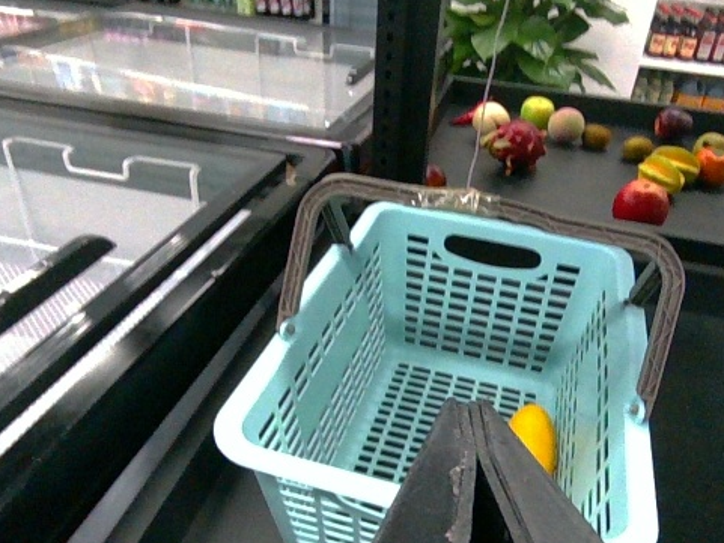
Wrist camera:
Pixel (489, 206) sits 42.5 centimetres from the camera.
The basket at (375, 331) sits 69.5 centimetres from the camera.
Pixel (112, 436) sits 48.8 centimetres from the camera.
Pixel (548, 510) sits 6.8 centimetres from the camera.
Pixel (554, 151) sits 140.1 centimetres from the camera.
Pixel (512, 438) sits 8.2 centimetres from the camera.
